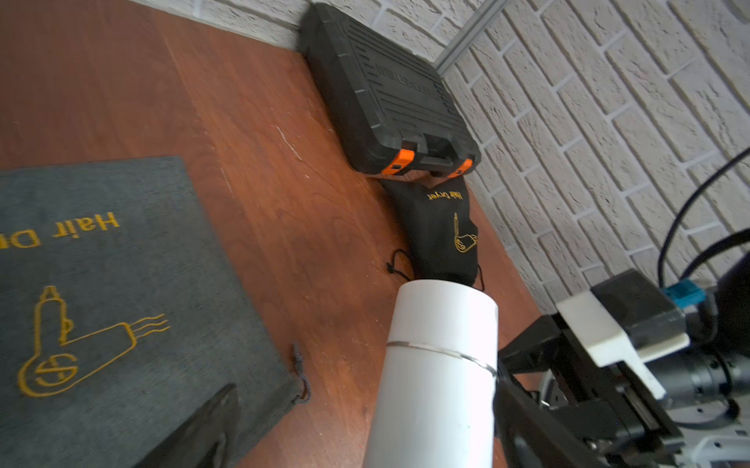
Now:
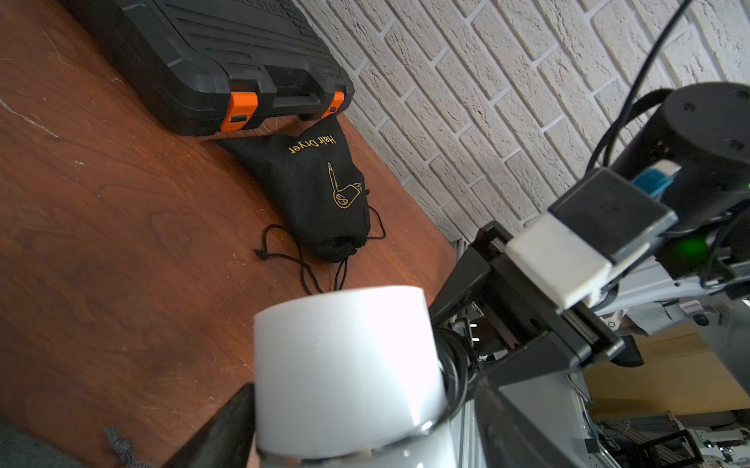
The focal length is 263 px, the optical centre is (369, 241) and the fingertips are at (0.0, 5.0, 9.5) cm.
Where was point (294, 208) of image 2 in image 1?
[422, 241]
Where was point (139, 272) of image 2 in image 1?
[322, 252]
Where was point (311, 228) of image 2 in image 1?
[432, 260]
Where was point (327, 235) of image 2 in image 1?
[444, 269]
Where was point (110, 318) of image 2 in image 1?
[304, 275]
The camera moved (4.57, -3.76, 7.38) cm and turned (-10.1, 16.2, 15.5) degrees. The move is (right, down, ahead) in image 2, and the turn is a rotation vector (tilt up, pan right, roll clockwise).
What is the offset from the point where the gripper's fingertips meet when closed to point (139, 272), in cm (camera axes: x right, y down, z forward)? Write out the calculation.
In image 1: (322, 252)
Lens distortion: small
Without the rotation = (322, 252) rotated by (10.1, -16.2, -15.5) degrees = (238, 229)
Parallax in x = 238 − 139 = 99 px
Pixels from centre = 238 − 369 = -131 px
Depth = (focal length × move right − pixels from centre × move ahead) ÷ parallax = (263 × 4.57 − (-131) × 7.38) ÷ 99 = (1201.91 − (-966.78)) ÷ 99 = 2168.69 ÷ 99 = 21.9 cm
Right of the camera ≈ -19.1 cm
Down from the camera ≈ 2.4 cm
From the fingertips = (right, down, depth) − fingertips = (-19.1, 2.4, 21.9) − (0.0, 5.0, 9.5) = (-19.1, -2.6, 12.4) cm
Would closing now pinch that exact spot? no
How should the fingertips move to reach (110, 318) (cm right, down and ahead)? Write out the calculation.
In image 1: (304, 275)
Lens distortion: small
Without the rotation = (304, 275) rotated by (10.1, -16.2, -15.5) degrees = (226, 258)
Parallax in x = 226 − 110 = 116 px
Pixels from centre = 226 − 369 = -143 px
Depth = (focal length × move right − pixels from centre × move ahead) ÷ parallax = (263 × 4.57 − (-143) × 7.38) ÷ 116 = (1201.91 − (-1055.34)) ÷ 116 = 2257.25 ÷ 116 = 19.5 cm
Right of the camera ≈ -19.3 cm
Down from the camera ≈ 5.3 cm
From the fingertips = (right, down, depth) − fingertips = (-19.3, 5.3, 19.5) − (0.0, 5.0, 9.5) = (-19.3, 0.3, 10.0) cm
Would closing now pinch that exact spot? no
